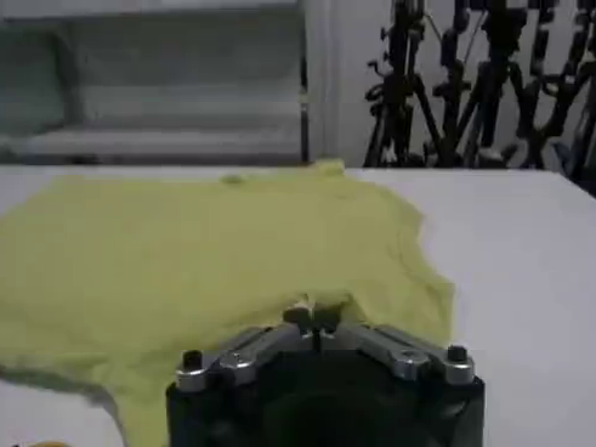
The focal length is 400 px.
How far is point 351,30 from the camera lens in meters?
1.433

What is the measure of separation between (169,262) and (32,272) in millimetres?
126

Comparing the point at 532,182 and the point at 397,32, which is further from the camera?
the point at 397,32

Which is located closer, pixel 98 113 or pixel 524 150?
pixel 524 150

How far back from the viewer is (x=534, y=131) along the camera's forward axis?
1.207 meters

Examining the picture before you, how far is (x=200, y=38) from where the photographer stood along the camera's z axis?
4.531 ft

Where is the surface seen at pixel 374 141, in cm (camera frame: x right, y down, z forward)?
(25.4, -27.1, 133.8)

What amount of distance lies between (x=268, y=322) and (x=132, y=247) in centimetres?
19.6

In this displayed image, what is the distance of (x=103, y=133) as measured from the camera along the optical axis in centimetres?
127.5

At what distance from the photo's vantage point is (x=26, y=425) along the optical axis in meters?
0.223

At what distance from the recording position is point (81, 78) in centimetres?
149.4

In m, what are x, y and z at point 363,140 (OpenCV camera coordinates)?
(0.251, -0.317, 1.543)

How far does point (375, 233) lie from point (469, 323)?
0.155 meters

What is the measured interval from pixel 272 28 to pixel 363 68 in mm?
356

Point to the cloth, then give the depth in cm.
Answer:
(176,256), 39.3 cm

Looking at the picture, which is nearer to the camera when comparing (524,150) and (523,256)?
(523,256)

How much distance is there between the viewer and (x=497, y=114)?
117.6 centimetres

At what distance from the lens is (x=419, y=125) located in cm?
140.9
